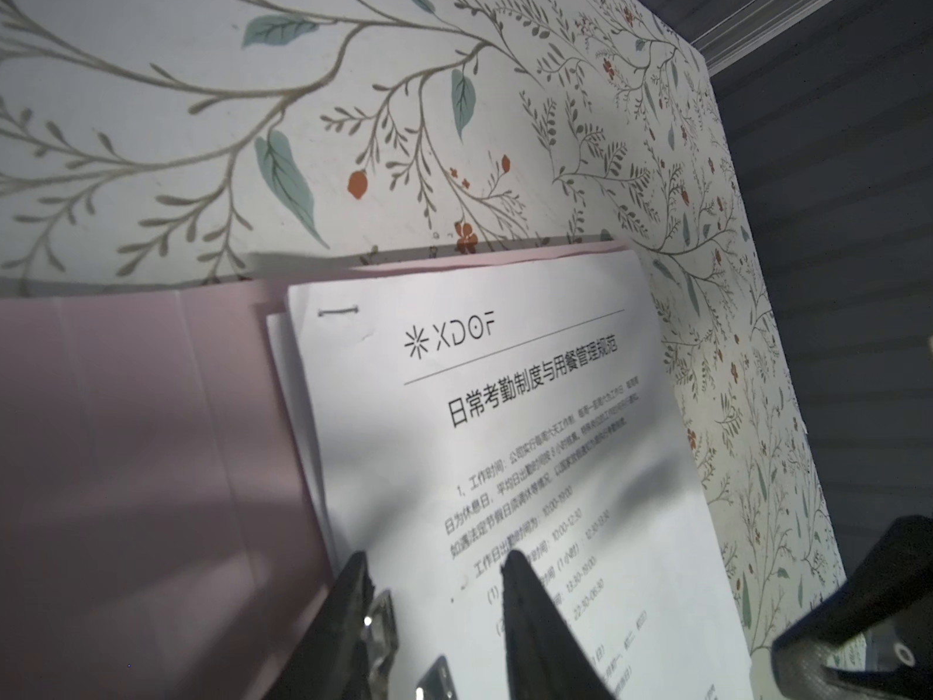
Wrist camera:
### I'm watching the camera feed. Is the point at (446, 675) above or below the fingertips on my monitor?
below

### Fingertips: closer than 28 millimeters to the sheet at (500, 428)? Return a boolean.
false

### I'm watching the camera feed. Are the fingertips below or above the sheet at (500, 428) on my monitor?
below

